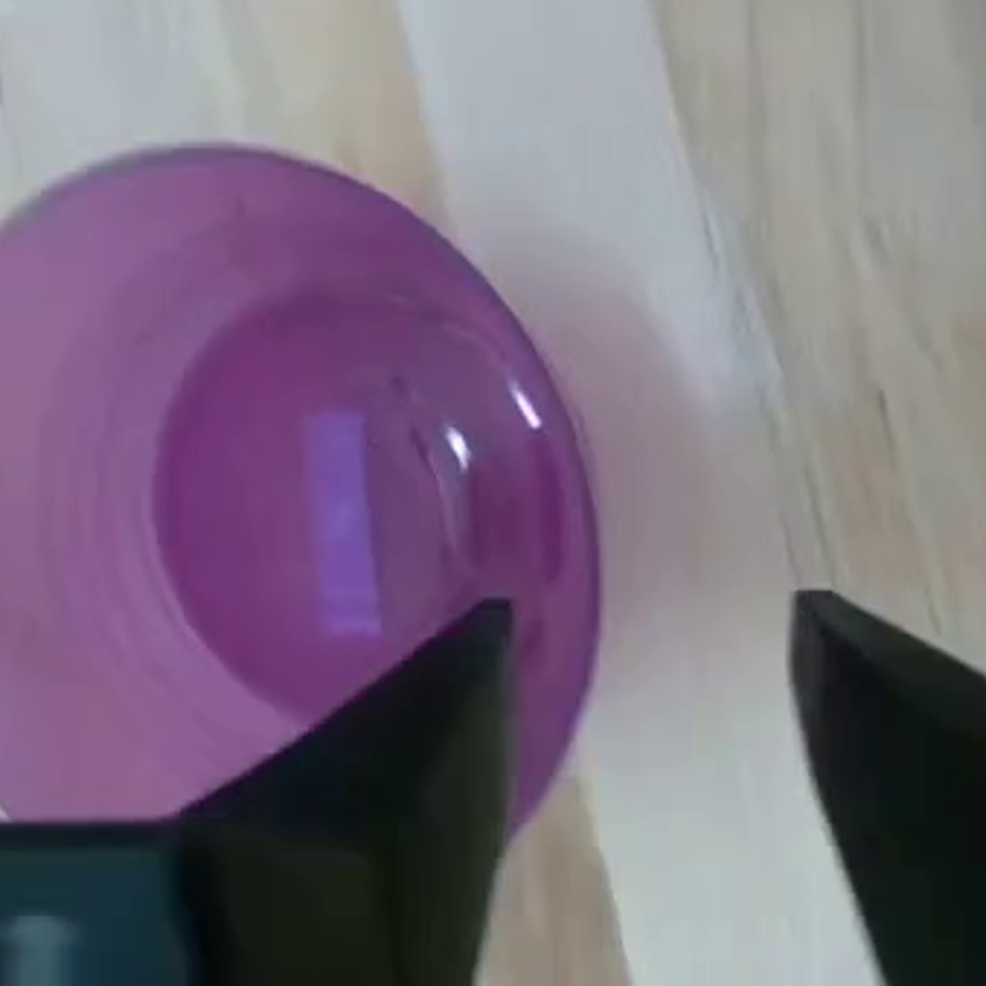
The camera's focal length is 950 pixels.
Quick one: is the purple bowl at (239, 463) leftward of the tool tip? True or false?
True.
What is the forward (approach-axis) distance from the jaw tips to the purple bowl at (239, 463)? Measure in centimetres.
Projected onto the approach axis, the distance from the fingertips to the purple bowl at (239, 463) comes to 7.3 cm.
